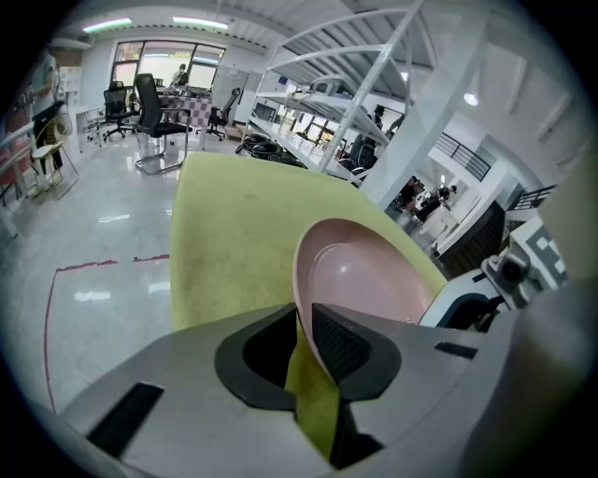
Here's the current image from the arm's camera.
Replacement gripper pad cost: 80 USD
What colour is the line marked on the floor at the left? The line on the floor is red.
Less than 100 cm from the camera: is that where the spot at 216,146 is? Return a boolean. False
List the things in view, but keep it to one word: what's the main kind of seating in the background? Chairs
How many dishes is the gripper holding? Just one
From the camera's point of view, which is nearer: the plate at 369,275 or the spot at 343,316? spot at 343,316
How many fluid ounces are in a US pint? There are 16 US fluid ounces in a US pint.
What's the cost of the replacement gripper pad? The replacement gripper pad costs 80 USD.
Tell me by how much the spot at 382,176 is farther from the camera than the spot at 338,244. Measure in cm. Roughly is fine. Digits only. 74
